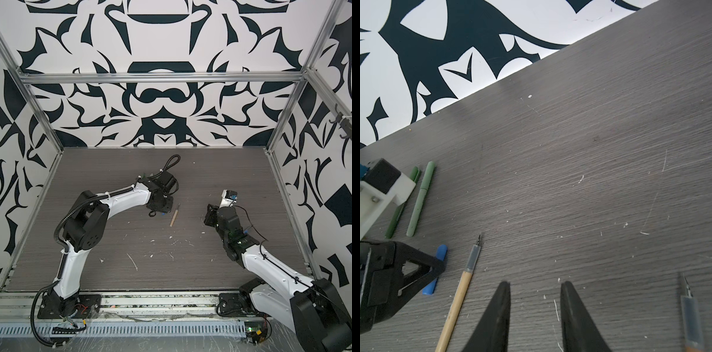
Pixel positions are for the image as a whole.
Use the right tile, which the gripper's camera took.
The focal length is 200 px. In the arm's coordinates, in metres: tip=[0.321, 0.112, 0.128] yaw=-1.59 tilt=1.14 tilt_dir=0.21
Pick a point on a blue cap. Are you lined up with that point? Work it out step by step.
Blue cap: pixel (441, 251)
Going straight down, the gripper lands at: (591, 308)
Gap right in the picture: about -0.195 m
Gap up in the picture: about 0.069 m
Picture right, in the arm's axes = (cos(yaw), sin(yaw)) = (cos(-1.59), sin(-1.59)) = (-0.019, -1.000)
Picture up, in the arm's axes = (-sin(yaw), cos(yaw)) = (1.000, -0.019)
Move = gap right * picture right + gap up * picture up = -0.195 * (-0.019, -1.000) + 0.069 * (1.000, -0.019) = (0.073, 0.194) m
New position = tip + move = (0.321, 0.112) + (0.073, 0.194) = (0.394, 0.306) m
Distance to move = sqrt(0.073^2 + 0.194^2) = 0.207 m
Lined up (within 0.02 m)? 0.207 >= 0.02, so no
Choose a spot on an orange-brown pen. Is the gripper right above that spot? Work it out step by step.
Orange-brown pen: pixel (689, 314)
Going straight down, the gripper lands at: (591, 308)
Gap right in the picture: about 0.074 m
Gap up in the picture: about -0.007 m
Picture right, in the arm's axes = (cos(yaw), sin(yaw)) = (cos(-1.59), sin(-1.59)) = (-0.019, -1.000)
Picture up, in the arm's axes = (-sin(yaw), cos(yaw)) = (1.000, -0.019)
Move = gap right * picture right + gap up * picture up = 0.074 * (-0.019, -1.000) + (-0.007) * (1.000, -0.019) = (-0.008, -0.074) m
New position = tip + move = (0.321, 0.112) + (-0.008, -0.074) = (0.313, 0.038) m
Distance to move = sqrt((-0.008)^2 + (-0.074)^2) = 0.074 m
Lined up (within 0.02 m)? 0.074 >= 0.02, so no
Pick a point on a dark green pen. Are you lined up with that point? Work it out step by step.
Dark green pen: pixel (393, 225)
Going straight down, the gripper lands at: (591, 308)
Gap right in the picture: about -0.328 m
Gap up in the picture: about 0.130 m
Picture right, in the arm's axes = (cos(yaw), sin(yaw)) = (cos(-1.59), sin(-1.59)) = (-0.019, -1.000)
Picture up, in the arm's axes = (-sin(yaw), cos(yaw)) = (1.000, -0.019)
Move = gap right * picture right + gap up * picture up = -0.328 * (-0.019, -1.000) + 0.130 * (1.000, -0.019) = (0.136, 0.326) m
New position = tip + move = (0.321, 0.112) + (0.136, 0.326) = (0.457, 0.438) m
Distance to move = sqrt(0.136^2 + 0.326^2) = 0.353 m
Lined up (within 0.02 m)? 0.353 >= 0.02, so no
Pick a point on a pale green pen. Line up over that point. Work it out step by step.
Pale green pen: pixel (421, 201)
Going straight down, the gripper lands at: (591, 308)
Gap right in the picture: about -0.272 m
Gap up in the picture: about 0.162 m
Picture right, in the arm's axes = (cos(yaw), sin(yaw)) = (cos(-1.59), sin(-1.59)) = (-0.019, -1.000)
Picture up, in the arm's axes = (-sin(yaw), cos(yaw)) = (1.000, -0.019)
Move = gap right * picture right + gap up * picture up = -0.272 * (-0.019, -1.000) + 0.162 * (1.000, -0.019) = (0.167, 0.269) m
New position = tip + move = (0.321, 0.112) + (0.167, 0.269) = (0.488, 0.381) m
Distance to move = sqrt(0.167^2 + 0.269^2) = 0.317 m
Already lined up (within 0.02 m)? 0.317 >= 0.02, so no
